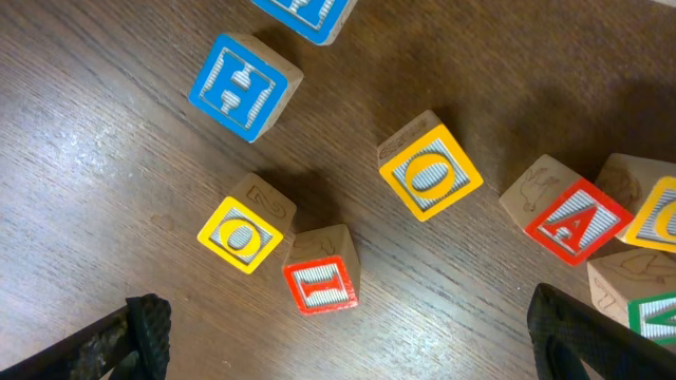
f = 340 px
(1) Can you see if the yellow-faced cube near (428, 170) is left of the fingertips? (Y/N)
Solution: N
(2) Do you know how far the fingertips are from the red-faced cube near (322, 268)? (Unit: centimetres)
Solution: around 6 cm
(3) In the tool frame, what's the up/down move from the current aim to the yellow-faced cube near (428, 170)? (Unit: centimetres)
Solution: up 2 cm
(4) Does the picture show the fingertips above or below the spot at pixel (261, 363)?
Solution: above
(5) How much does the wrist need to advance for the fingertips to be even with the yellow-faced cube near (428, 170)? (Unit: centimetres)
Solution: around 5 cm
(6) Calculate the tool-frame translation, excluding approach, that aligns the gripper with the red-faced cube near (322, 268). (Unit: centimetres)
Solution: left 1 cm and down 3 cm
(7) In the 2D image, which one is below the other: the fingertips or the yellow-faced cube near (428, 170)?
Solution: the fingertips
